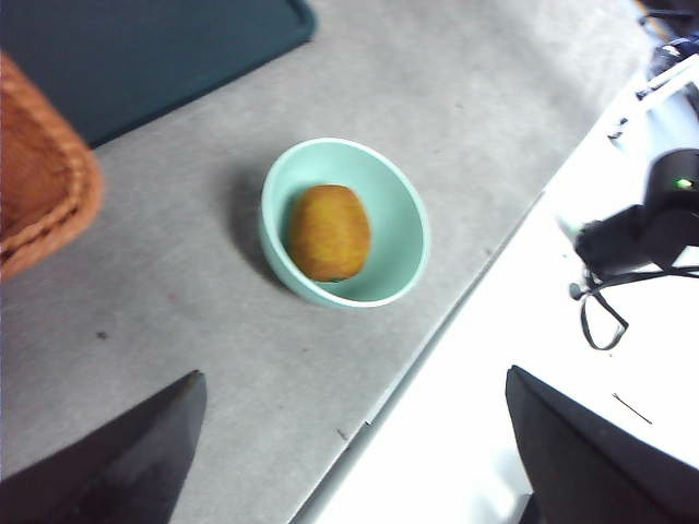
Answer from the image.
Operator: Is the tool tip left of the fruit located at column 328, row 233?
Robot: no
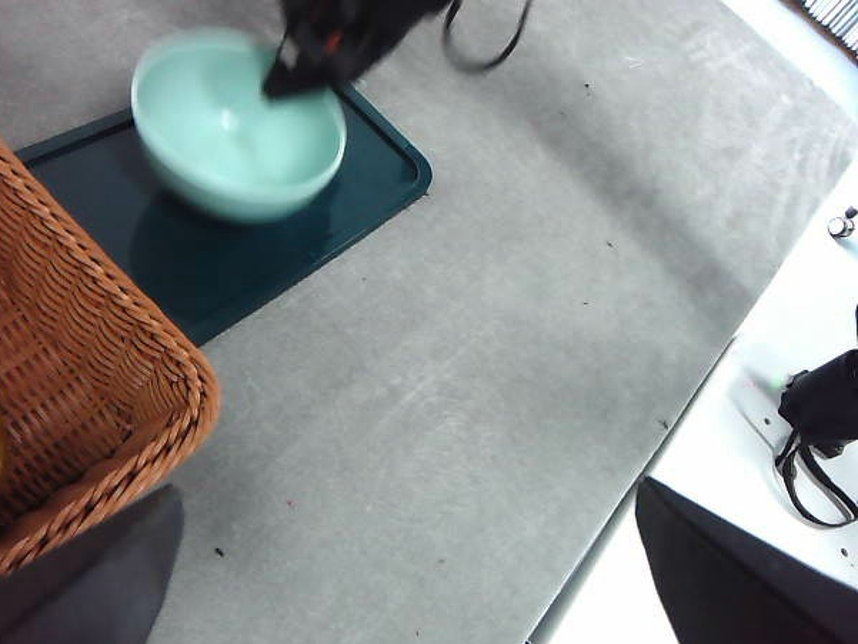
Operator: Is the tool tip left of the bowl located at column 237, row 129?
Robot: no
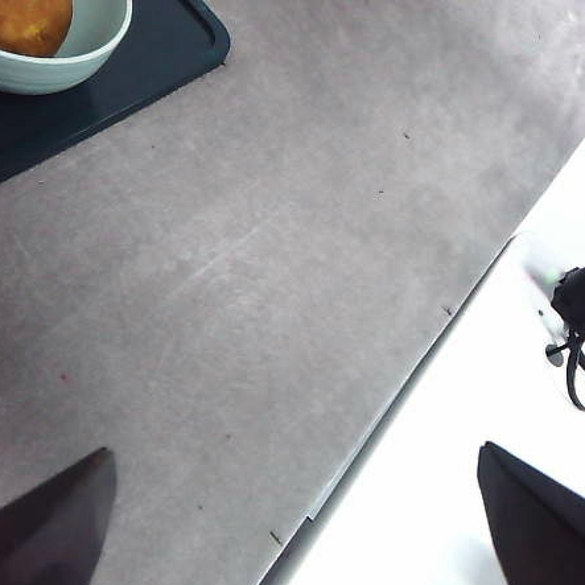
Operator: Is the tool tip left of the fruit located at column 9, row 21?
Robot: no
